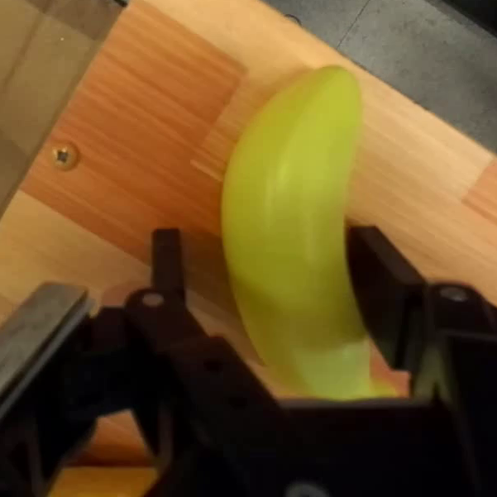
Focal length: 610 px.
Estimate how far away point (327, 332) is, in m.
0.164
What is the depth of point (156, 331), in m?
0.113
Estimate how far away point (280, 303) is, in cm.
16.2
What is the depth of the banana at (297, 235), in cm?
16.4
